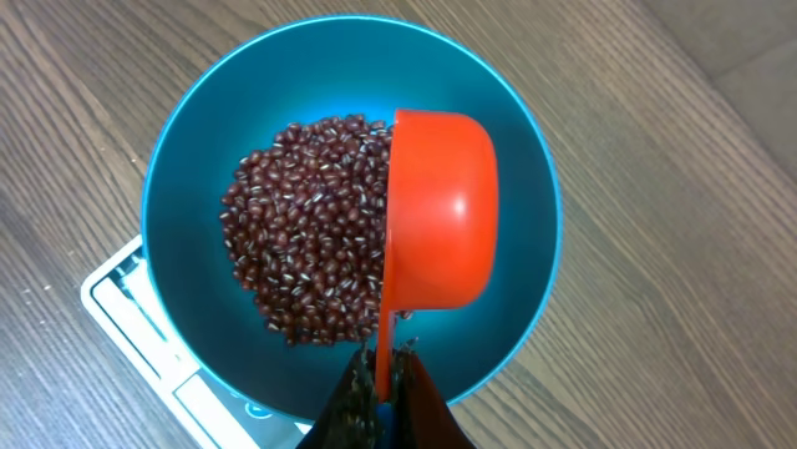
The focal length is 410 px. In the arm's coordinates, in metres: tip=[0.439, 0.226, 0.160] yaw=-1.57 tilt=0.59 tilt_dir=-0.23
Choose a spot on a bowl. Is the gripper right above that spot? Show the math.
Bowl: at (336, 64)
Spot straight below the gripper: (361, 322)
Gap right in the picture ~ -0.017 m
Gap up in the picture ~ 0.121 m
Picture right, in the arm's axes = (cos(yaw), sin(yaw)) = (cos(-1.57), sin(-1.57)) = (0.001, -1.000)
Picture up, in the arm's axes = (-sin(yaw), cos(yaw)) = (1.000, 0.001)
Move = gap right * picture right + gap up * picture up = -0.017 * (0.001, -1.000) + 0.121 * (1.000, 0.001) = (0.121, 0.017) m
Goal = tip + move = (0.439, 0.226) + (0.121, 0.017) = (0.560, 0.243) m
Distance to move = sqrt(0.121**2 + 0.017**2) = 0.122 m
Lined up (within 0.02 m)? 0.122 >= 0.02, so no
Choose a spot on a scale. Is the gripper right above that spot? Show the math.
Scale: at (228, 424)
Spot straight below the gripper: (361, 322)
Gap right in the picture ~ -0.070 m
Gap up in the picture ~ -0.058 m
Picture right, in the arm's axes = (cos(yaw), sin(yaw)) = (cos(-1.57), sin(-1.57)) = (0.001, -1.000)
Picture up, in the arm's axes = (-sin(yaw), cos(yaw)) = (1.000, 0.001)
Move = gap right * picture right + gap up * picture up = -0.070 * (0.001, -1.000) + (-0.058) * (1.000, 0.001) = (-0.058, 0.070) m
Goal = tip + move = (0.439, 0.226) + (-0.058, 0.070) = (0.381, 0.296) m
Distance to move = sqrt((-0.058)**2 + 0.070**2) = 0.091 m
Lined up (within 0.02 m)? 0.091 >= 0.02, so no
